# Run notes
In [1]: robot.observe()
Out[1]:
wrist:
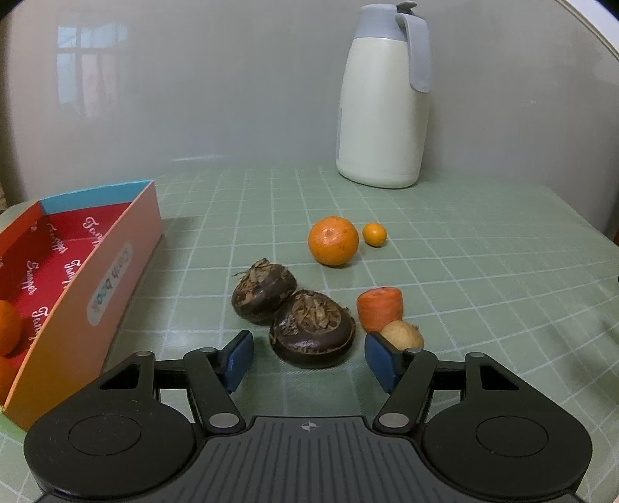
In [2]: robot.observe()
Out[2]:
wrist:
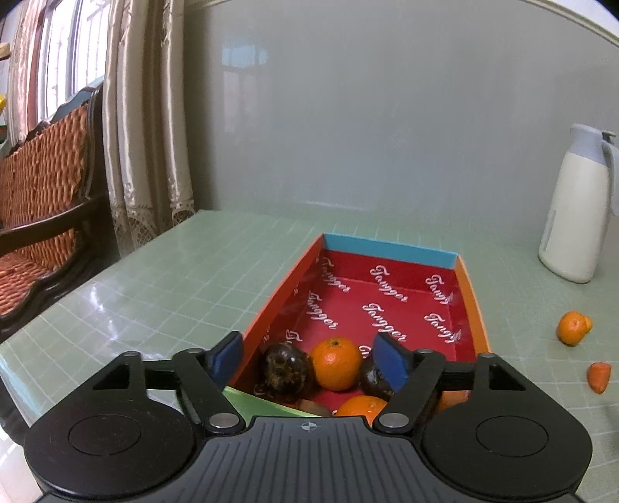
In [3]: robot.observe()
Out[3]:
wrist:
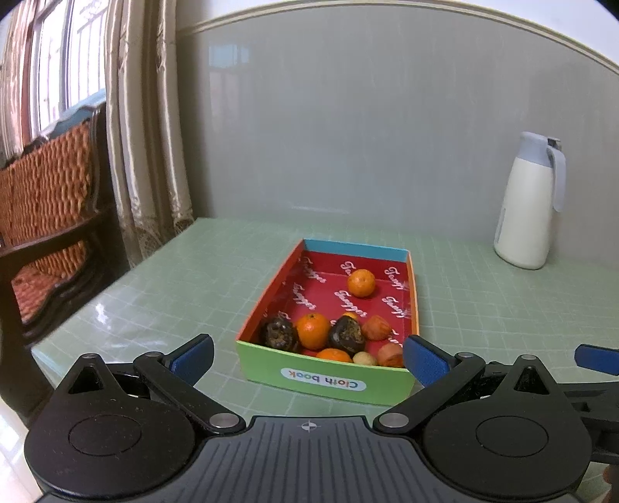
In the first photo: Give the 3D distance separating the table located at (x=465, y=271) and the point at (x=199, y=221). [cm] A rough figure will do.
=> It's about 27 centimeters.
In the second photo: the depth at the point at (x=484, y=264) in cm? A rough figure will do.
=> Looks like 40 centimeters.
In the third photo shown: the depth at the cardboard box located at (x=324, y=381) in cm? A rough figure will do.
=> Roughly 25 centimeters.
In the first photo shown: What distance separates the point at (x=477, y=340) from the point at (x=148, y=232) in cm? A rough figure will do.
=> That's roughly 28 centimeters.
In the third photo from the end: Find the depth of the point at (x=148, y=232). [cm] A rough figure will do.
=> It's about 23 centimeters away.
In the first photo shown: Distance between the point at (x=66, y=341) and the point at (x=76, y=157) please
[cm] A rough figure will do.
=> My estimate is 52 centimeters.
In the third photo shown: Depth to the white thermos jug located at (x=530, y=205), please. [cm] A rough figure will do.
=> Around 41 centimeters.
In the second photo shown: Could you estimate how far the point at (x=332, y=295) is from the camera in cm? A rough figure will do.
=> Depth: 33 centimeters.
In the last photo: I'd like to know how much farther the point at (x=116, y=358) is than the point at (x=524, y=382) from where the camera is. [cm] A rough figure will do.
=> About 22 centimeters further away.
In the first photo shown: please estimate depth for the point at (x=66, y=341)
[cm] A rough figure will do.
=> Maybe 10 centimeters.
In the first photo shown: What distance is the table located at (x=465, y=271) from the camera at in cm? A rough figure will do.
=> That's 23 centimeters.
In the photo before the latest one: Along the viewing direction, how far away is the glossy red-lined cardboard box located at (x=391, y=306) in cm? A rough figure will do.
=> It's 31 centimeters away.
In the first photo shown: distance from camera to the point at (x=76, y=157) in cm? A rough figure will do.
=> The depth is 40 centimeters.
